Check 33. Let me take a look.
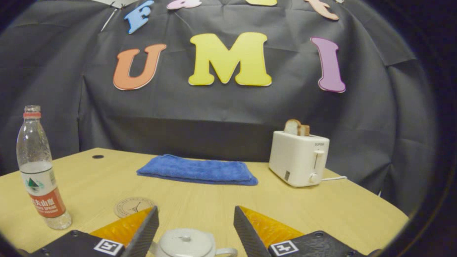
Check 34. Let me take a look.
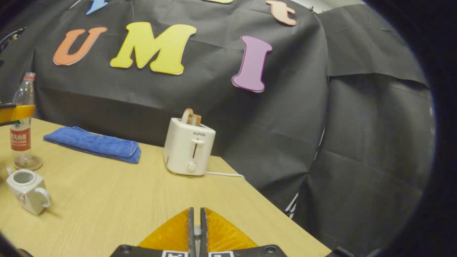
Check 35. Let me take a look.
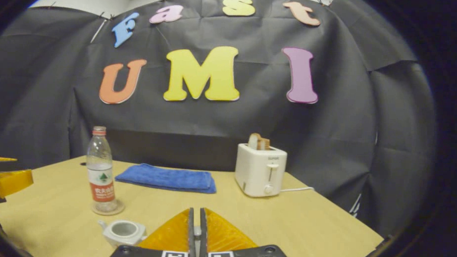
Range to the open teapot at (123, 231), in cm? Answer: ~15.7 cm
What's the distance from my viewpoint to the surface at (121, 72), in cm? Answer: ~71.2 cm
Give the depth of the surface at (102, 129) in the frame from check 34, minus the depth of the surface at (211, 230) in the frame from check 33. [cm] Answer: 34.6 cm
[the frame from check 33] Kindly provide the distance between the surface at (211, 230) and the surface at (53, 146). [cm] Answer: ~101.4 cm
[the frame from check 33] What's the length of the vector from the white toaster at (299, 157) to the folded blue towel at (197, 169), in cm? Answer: ~29.6 cm
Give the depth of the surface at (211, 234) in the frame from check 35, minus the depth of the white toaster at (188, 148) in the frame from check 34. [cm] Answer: -35.5 cm
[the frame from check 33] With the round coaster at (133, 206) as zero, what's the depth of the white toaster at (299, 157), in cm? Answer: ~19.1 cm
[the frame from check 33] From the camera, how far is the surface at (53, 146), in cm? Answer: ~51.8 cm
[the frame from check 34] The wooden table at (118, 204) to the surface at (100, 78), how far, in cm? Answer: ~62.6 cm
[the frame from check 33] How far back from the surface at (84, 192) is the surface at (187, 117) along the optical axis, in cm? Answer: ~43.4 cm
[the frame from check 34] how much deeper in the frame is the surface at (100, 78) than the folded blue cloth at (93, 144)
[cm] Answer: ~15.3 cm
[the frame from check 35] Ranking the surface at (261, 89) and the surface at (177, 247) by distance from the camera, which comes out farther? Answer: the surface at (261, 89)
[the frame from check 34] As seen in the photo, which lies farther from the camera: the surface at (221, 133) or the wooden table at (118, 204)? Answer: the surface at (221, 133)
